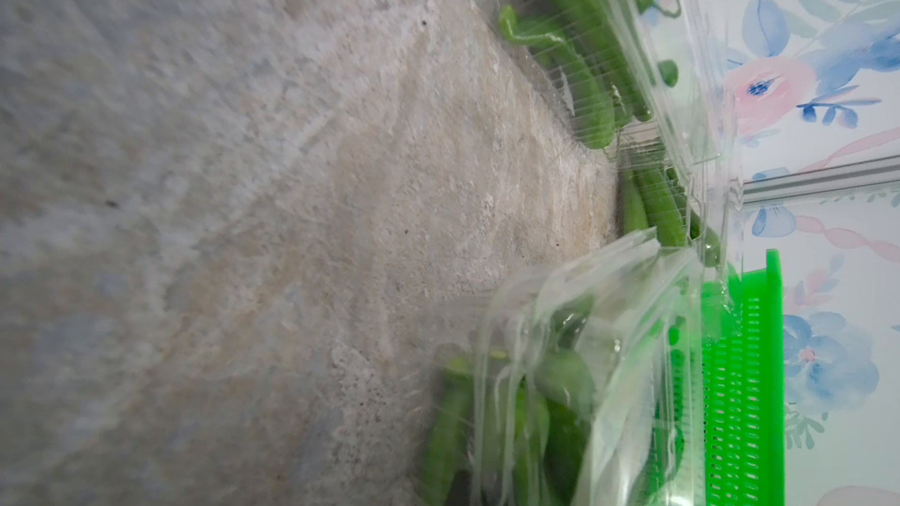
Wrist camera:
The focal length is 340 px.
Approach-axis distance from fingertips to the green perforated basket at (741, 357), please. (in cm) 18.6cm
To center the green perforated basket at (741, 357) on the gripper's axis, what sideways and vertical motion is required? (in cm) 23.4cm to the right and 10.1cm down
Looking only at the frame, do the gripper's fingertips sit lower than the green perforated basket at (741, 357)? yes
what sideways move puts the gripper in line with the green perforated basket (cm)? 23.4cm to the right
